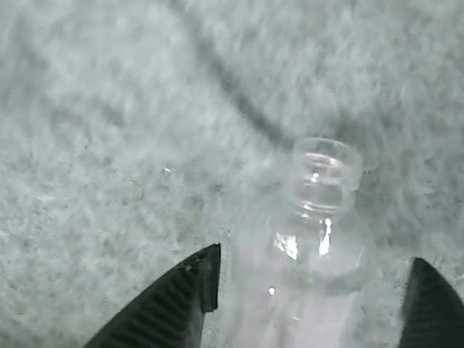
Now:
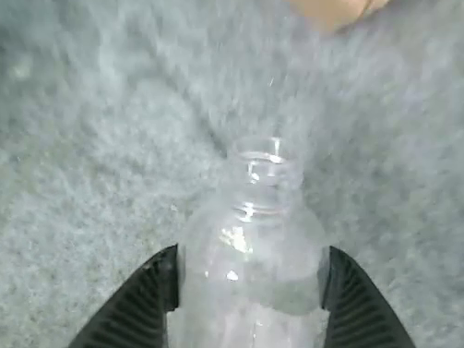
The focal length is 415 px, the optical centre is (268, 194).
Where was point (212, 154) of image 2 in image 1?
[219, 100]
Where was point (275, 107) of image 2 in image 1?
[319, 24]
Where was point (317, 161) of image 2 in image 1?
[380, 112]
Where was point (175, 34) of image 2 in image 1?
out of view
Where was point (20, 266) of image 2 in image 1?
out of view
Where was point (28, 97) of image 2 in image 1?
out of view
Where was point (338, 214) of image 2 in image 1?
[400, 188]
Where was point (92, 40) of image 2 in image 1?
out of view
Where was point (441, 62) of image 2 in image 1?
out of view
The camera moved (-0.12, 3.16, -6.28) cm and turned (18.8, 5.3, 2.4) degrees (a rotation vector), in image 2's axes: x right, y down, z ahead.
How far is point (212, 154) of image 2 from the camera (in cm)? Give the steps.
In image 1: (219, 100)
Lens distortion: small
Corrected for the turn = (219, 100) rotated by (-18.8, -5.3, -2.4) degrees = (179, 241)
Shift in y = 241 - 154 = 87 px
Pixels from centre = 241 - 194 = 47 px
Depth = (focal length · move down - pixels from centre · move ahead) / shift = (415 · 3.16 - 47 · (-6.28)) / 87 = (1311.4 - (-295.16)) / 87 = 1606.56 / 87 = 18.5 cm
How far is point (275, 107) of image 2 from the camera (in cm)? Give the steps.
In image 1: (319, 24)
Lens distortion: small
Corrected for the turn = (319, 24) rotated by (-18.8, -5.3, -2.4) degrees = (274, 168)
Shift in y = 168 - 107 = 61 px
Pixels from centre = 168 - 194 = -26 px
Depth = (focal length · move down - pixels from centre · move ahead) / shift = (415 · 3.16 - (-26) · (-6.28)) / 61 = (1311.4 - 163.28) / 61 = 1148.12 / 61 = 18.8 cm
